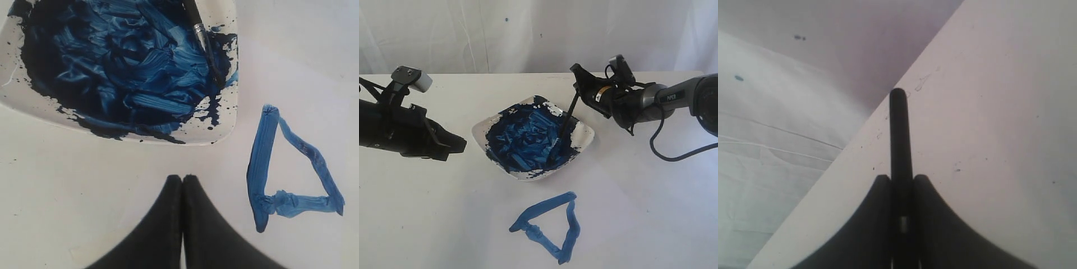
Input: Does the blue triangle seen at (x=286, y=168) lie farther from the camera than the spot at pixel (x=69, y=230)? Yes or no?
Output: Yes.
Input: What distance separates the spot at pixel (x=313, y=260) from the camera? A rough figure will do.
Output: 26 centimeters.
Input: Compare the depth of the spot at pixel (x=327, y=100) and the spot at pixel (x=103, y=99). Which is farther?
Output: The spot at pixel (x=327, y=100).
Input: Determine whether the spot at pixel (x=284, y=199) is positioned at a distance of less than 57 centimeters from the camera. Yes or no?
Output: Yes.
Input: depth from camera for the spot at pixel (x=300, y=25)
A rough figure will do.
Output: 42 centimeters.
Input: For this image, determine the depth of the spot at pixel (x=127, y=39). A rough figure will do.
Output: 31 centimeters.
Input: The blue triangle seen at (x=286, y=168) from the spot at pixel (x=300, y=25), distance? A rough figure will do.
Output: 24 centimeters.
